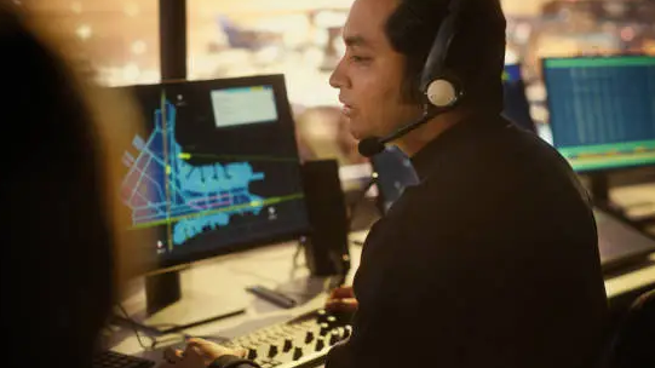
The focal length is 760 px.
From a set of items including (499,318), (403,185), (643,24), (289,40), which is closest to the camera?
(499,318)

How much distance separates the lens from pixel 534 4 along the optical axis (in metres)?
4.13

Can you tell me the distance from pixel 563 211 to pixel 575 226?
1.2 inches

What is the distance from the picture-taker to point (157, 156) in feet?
5.36

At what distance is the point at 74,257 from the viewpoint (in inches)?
20.1

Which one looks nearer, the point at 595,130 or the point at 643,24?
the point at 595,130

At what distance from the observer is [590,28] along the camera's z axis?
4237 millimetres

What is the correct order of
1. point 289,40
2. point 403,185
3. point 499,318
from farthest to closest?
point 289,40
point 403,185
point 499,318

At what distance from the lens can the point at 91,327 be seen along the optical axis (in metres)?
0.53

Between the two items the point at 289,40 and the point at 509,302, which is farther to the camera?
the point at 289,40

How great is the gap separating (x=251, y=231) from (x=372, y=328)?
0.73m

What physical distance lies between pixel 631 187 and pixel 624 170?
61 centimetres

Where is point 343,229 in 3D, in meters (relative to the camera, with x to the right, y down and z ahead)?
(0.04, 0.12, 1.94)

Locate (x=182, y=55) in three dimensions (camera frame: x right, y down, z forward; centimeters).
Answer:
(-37, -33, 197)

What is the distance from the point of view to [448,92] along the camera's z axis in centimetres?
126

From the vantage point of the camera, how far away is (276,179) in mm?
1798

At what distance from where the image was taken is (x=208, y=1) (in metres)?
3.41

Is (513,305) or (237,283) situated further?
(237,283)

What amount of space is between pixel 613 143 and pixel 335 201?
109 cm

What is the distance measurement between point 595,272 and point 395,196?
0.92 metres

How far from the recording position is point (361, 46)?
139 cm

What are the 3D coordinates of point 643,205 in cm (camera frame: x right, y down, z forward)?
(111, 7, 267)

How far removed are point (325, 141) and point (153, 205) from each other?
1100 mm
